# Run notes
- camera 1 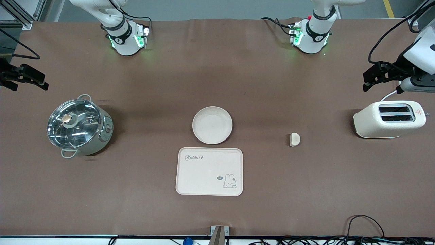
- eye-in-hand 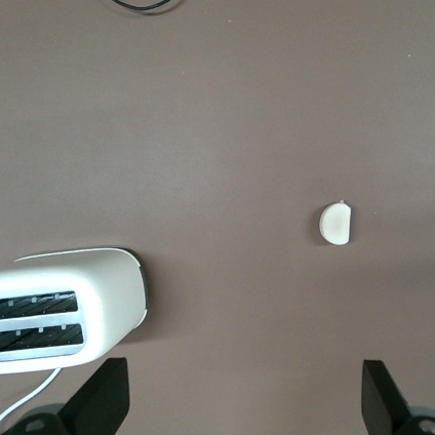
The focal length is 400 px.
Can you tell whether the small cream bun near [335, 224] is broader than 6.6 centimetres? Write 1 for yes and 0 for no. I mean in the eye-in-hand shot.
0

